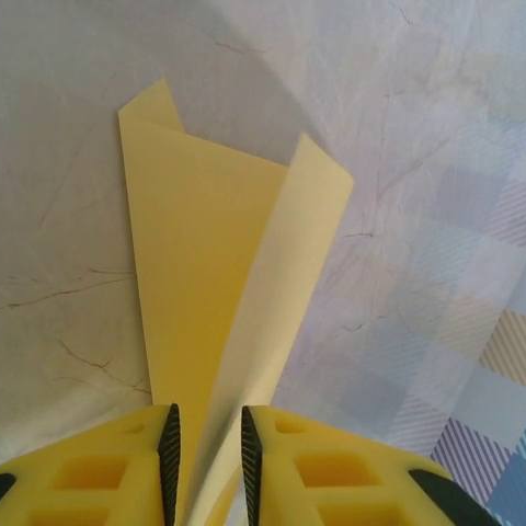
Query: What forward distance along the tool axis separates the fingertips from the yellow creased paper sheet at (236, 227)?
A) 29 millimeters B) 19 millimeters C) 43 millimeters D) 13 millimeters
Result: C) 43 millimeters
